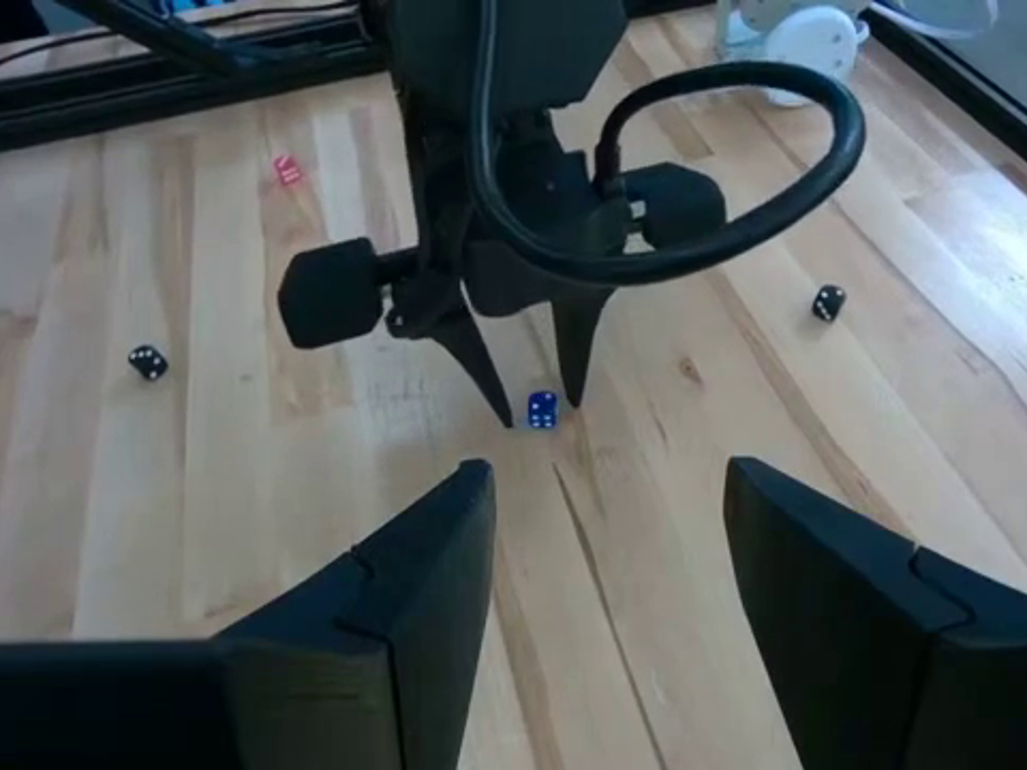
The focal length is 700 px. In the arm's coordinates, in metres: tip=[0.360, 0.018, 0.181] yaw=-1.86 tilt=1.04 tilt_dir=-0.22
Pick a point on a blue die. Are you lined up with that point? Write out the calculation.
Blue die: at (544, 407)
Where the gripper would land if it went straight down: (645, 755)
Offset right in the image ≈ -0.039 m
Offset up in the image ≈ 0.158 m
Image right, in the arm's axes = (cos(yaw), sin(yaw)) = (cos(-1.86), sin(-1.86)) = (-0.285, -0.958)
Image up, in the arm's axes = (-sin(yaw), cos(yaw)) = (0.958, -0.285)
Move = offset right × image right + offset up × image up = -0.039 × (-0.285, -0.958) + 0.158 × (0.958, -0.285) = (0.162, -0.008) m
New position = tip + move = (0.360, 0.018) + (0.162, -0.008) = (0.522, 0.010) m
Length of the move = √(0.162² + (-0.008)²) = 0.162 m
Lined up (within 0.02 m)? 0.162 ≥ 0.02, so no
